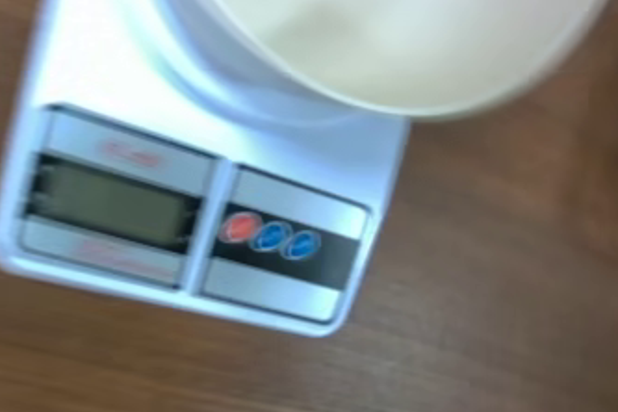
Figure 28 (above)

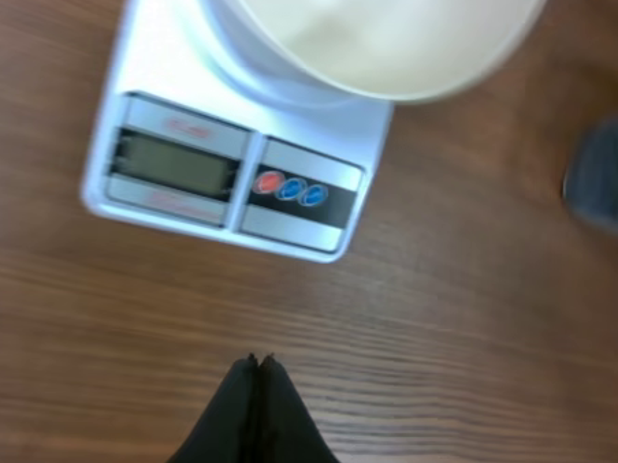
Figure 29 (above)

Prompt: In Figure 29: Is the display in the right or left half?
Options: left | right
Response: left

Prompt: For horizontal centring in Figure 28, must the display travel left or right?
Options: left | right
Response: right

